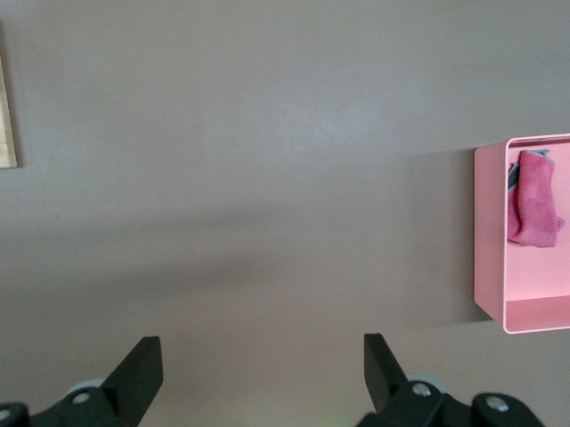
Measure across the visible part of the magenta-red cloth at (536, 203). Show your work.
Actual span ≈ 16.7 cm
Opposite edges: (536, 151), (536, 246)
Span in the image = 246 - 151 = 95 px
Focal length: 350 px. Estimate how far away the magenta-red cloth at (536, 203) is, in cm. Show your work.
Distance from the camera = focal length · actual span / span in the image = 350 · 16.7 / 95 = 61.5 cm
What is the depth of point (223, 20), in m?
0.57
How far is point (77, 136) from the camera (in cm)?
59.0
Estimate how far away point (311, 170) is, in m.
0.61
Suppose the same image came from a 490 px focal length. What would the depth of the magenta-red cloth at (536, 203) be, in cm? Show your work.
Distance from the camera = focal length · actual span / span in the image = 490 · 16.7 / 95 = 86.1 cm
